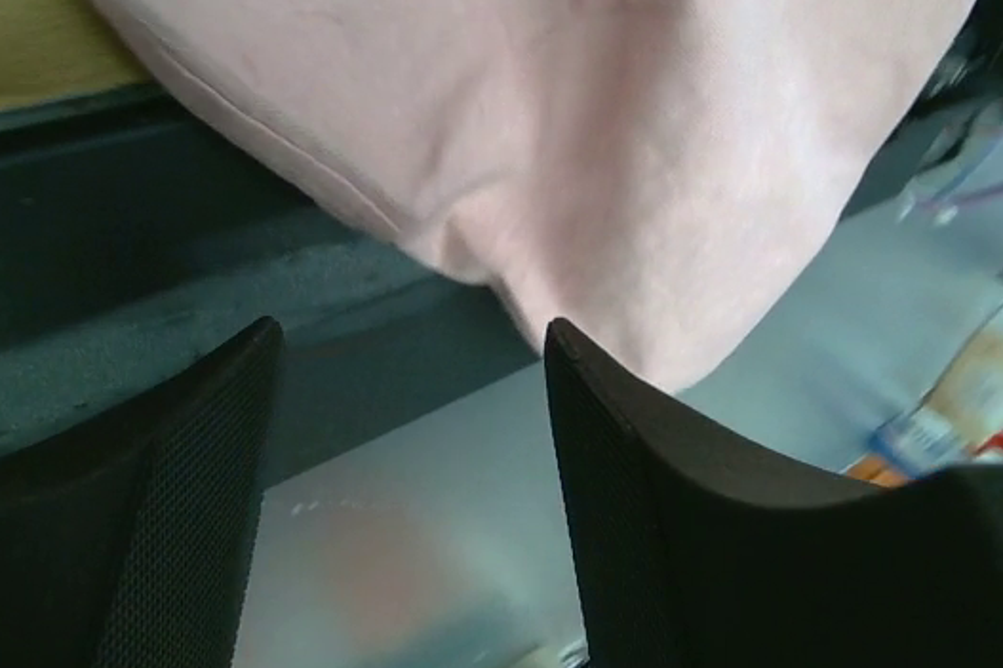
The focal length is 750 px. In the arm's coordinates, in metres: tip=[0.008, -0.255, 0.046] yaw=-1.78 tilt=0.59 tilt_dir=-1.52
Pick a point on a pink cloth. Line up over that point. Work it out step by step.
Pink cloth: pixel (590, 37)
Going straight down, the gripper lands at: (324, 235)
Error right in the image ~ 0.061 m
Error up in the image ~ 0.039 m
Image right, in the arm's axes = (cos(yaw), sin(yaw)) = (cos(-1.78), sin(-1.78)) = (-0.208, -0.978)
Image up, in the arm's axes = (-sin(yaw), cos(yaw)) = (0.978, -0.208)
Move = error right * image right + error up * image up = 0.061 * (-0.208, -0.978) + 0.039 * (0.978, -0.208) = (0.025, -0.068) m
Goal = tip + move = (0.008, -0.255) + (0.025, -0.068) = (0.033, -0.323) m
Length of the move = sqrt(0.025**2 + (-0.068)**2) = 0.072 m
Lined up before moving (within 0.02 m)? 0.072 >= 0.02, so no
